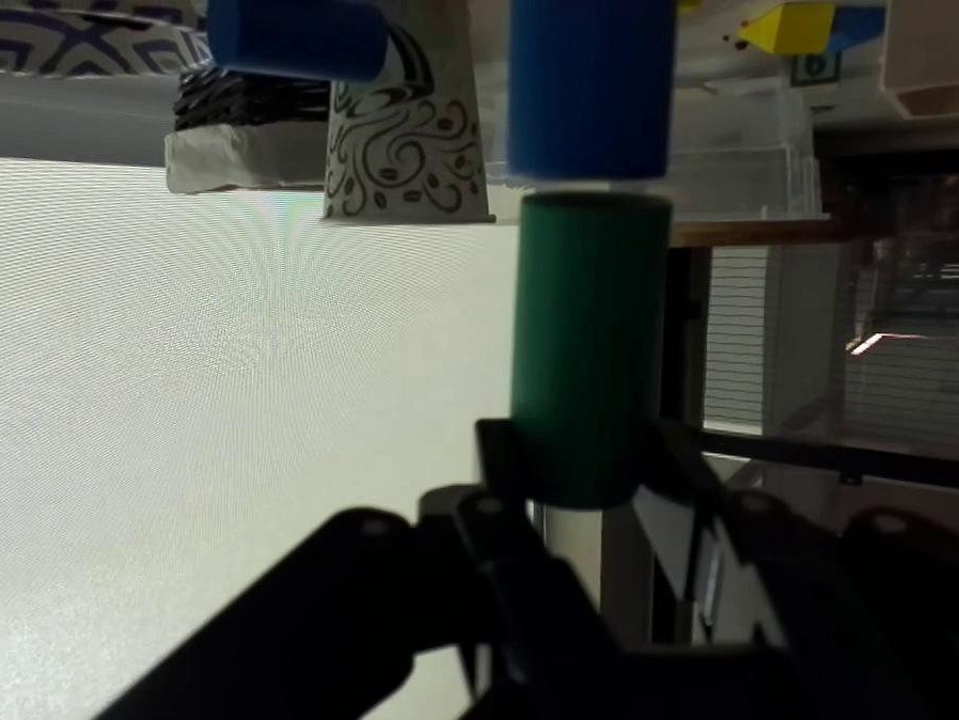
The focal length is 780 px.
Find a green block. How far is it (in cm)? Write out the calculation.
Position in the image: (591, 331)
Endpoints: (577, 510), (597, 191)
Size in the image = √((597 − 577)² + (510 − 191)²) = 320 px
Physical size ≈ 6.0 cm
Distance = focal length × physical size / size in the image = 780 × 6.0 / 320 = 14.6 cm
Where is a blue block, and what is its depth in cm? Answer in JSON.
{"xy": [591, 90], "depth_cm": 13.3}
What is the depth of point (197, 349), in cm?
75.4
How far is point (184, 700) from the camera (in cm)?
8.6
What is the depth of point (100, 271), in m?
0.671
